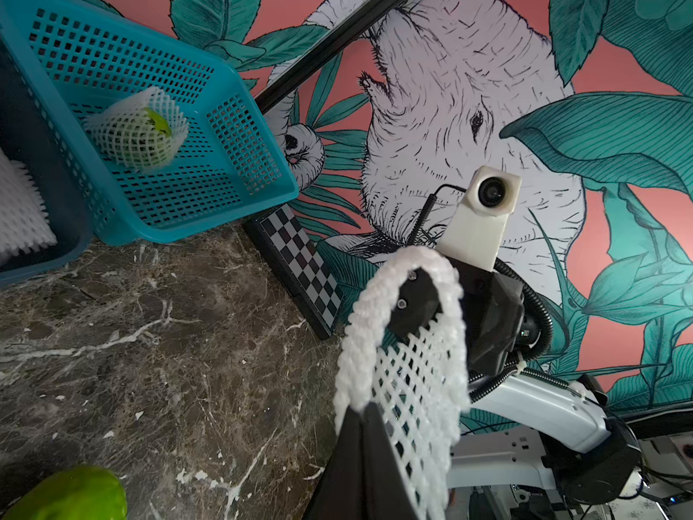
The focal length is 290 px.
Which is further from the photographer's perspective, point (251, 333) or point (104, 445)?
point (251, 333)

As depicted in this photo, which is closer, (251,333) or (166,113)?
(166,113)

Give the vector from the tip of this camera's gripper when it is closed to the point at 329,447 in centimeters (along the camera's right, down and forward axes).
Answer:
(-3.4, 27.5, 45.2)

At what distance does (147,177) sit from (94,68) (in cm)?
13.2

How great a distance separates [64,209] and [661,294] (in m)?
0.939

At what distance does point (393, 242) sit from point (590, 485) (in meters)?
0.522

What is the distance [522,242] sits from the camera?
0.623 meters

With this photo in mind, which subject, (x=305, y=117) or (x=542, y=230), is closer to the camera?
(x=542, y=230)

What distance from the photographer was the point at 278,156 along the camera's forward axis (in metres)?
0.579

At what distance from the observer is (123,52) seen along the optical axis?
1.287 feet

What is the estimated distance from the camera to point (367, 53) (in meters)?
0.674

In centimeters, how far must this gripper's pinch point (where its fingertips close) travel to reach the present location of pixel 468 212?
18.8

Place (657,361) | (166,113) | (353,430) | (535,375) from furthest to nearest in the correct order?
(657,361), (166,113), (535,375), (353,430)

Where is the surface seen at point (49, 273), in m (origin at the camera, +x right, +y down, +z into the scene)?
(-0.298, 0.012, 0.311)

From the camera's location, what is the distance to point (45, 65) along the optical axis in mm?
346

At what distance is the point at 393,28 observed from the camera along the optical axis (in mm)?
643

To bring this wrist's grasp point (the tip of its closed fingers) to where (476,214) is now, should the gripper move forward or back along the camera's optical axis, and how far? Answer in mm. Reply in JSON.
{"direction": "forward", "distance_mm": 136}

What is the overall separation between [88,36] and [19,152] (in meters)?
0.161

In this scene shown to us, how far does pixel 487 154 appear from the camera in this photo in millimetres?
616

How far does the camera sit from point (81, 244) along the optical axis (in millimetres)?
281

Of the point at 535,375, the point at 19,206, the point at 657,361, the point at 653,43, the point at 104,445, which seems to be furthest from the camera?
the point at 657,361

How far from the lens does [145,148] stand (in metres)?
0.383

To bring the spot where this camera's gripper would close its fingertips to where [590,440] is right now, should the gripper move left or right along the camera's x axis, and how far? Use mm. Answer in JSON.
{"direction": "right", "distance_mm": 276}

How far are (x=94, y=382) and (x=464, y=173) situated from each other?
68.4 centimetres

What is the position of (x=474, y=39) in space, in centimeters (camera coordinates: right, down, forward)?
(27.1, -43.4, 58.7)

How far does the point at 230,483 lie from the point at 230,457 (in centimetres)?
2.6

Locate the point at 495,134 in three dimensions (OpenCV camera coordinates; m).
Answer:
(0.322, -0.253, 0.603)
